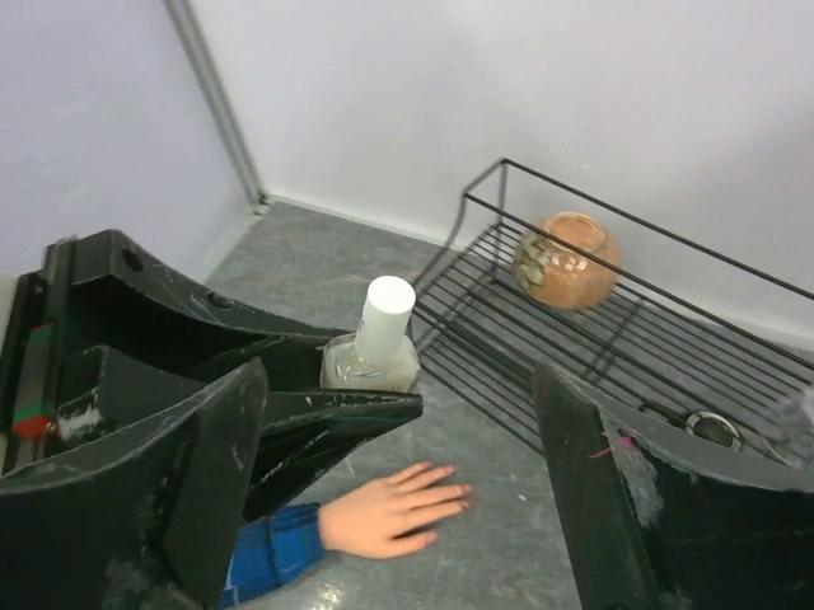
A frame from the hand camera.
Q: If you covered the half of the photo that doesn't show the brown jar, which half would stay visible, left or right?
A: right
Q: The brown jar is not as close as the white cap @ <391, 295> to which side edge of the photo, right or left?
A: left
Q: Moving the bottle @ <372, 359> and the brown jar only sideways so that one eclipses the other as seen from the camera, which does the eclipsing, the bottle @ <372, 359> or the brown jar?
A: the bottle
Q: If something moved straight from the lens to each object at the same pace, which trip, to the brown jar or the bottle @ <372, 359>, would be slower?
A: the brown jar
